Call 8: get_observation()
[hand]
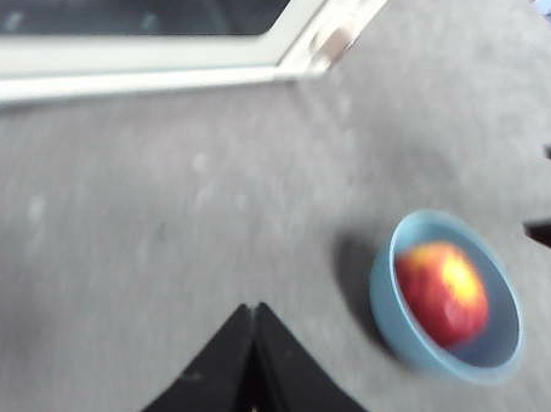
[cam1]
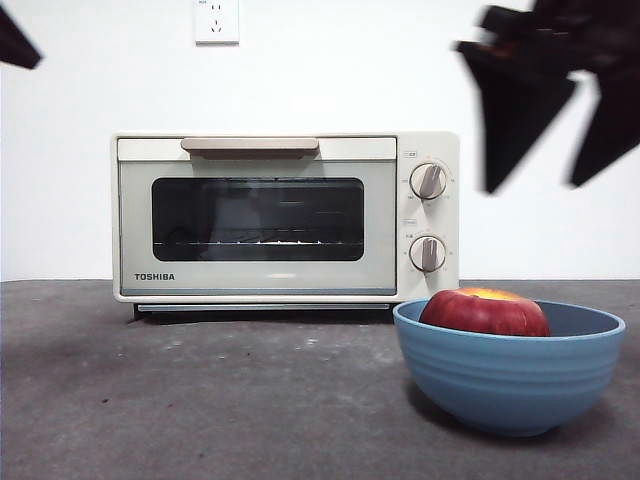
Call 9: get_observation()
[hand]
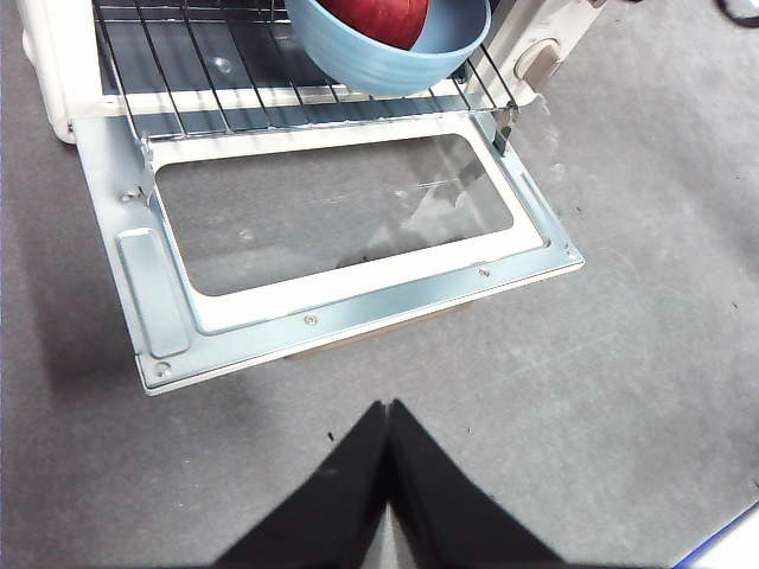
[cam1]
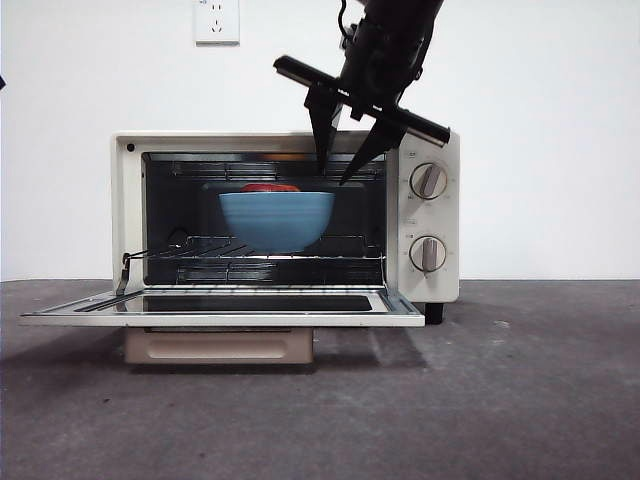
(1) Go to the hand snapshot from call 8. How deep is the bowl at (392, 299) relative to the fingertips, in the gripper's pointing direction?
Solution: 8.7 inches.
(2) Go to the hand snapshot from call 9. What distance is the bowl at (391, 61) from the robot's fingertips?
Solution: 8.9 inches, roughly.
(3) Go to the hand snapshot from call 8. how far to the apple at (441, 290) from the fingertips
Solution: Close to 11.5 inches.
